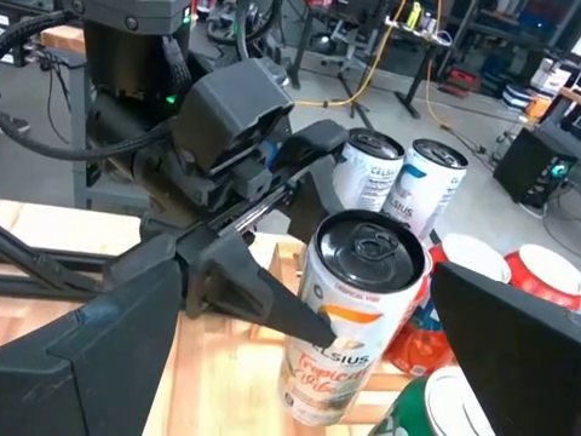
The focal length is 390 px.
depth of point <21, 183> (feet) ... 6.1
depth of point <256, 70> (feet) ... 0.6
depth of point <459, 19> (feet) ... 15.2
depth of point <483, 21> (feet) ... 15.8
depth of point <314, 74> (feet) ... 14.1
